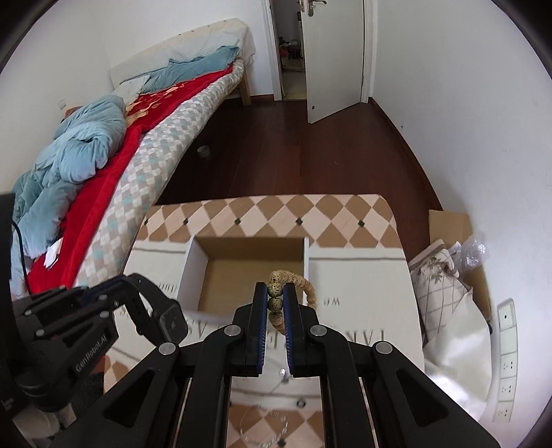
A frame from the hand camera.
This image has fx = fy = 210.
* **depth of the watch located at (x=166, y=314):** 14 centimeters
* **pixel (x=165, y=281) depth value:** 36 centimeters
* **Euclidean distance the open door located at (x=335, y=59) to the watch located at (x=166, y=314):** 179 centimeters
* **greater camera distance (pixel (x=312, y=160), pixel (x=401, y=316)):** pixel (x=312, y=160)
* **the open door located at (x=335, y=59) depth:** 115 centimeters
